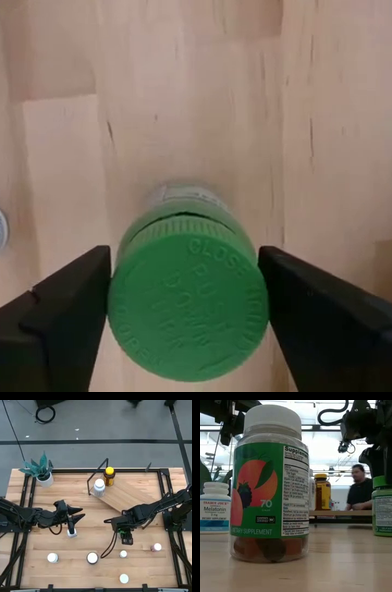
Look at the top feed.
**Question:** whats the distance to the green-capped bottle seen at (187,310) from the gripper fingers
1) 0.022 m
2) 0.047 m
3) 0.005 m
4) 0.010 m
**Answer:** 1

